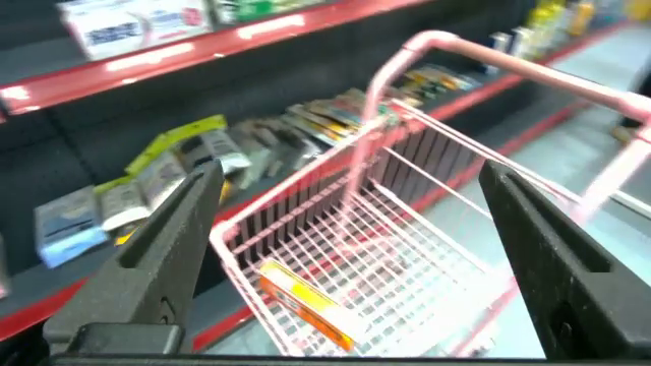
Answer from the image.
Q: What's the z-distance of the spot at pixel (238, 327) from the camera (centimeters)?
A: about 113.4cm
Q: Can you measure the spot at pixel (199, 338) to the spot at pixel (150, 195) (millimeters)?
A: about 485mm
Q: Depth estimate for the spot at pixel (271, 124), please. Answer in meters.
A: about 1.053m
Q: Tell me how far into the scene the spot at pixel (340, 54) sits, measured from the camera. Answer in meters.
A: about 1.121m
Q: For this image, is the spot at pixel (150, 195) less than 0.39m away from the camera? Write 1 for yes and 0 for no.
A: 0
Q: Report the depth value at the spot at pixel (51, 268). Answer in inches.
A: about 29.6in
